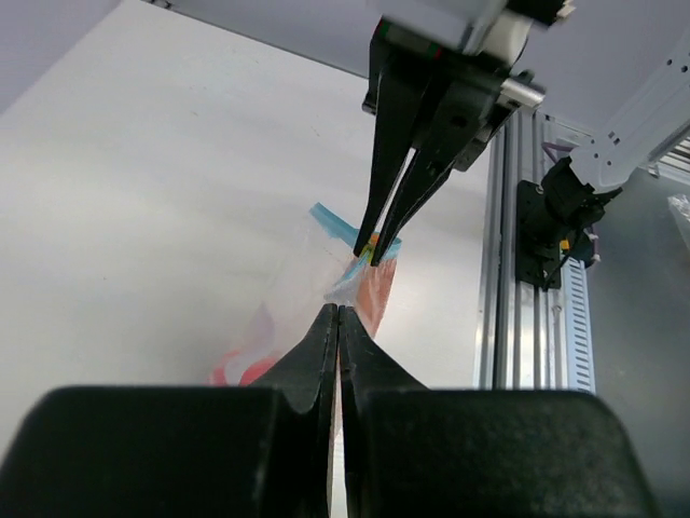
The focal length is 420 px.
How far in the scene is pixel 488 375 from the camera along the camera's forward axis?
21.15 inches

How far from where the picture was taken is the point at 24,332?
1.450ft

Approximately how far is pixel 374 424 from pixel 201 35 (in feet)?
2.80

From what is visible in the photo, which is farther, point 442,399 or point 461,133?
point 461,133

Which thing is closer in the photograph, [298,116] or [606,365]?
[606,365]

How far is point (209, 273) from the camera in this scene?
1.706 ft

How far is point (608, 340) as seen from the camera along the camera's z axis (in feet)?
1.96

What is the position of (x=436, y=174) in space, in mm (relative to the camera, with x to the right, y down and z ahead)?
(47, -46, 219)

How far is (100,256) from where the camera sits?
19.73 inches

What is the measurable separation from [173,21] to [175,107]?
218mm

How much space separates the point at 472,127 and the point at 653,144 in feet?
1.31

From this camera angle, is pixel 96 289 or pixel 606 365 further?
pixel 606 365

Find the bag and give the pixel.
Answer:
(361, 291)

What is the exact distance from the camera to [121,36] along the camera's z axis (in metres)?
0.69

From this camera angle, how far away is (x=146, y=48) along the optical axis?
0.69 m

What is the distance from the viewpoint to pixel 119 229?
523 mm

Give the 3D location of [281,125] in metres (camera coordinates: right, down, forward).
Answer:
(-0.103, -0.219, 0.670)

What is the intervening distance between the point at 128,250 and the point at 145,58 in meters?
0.36
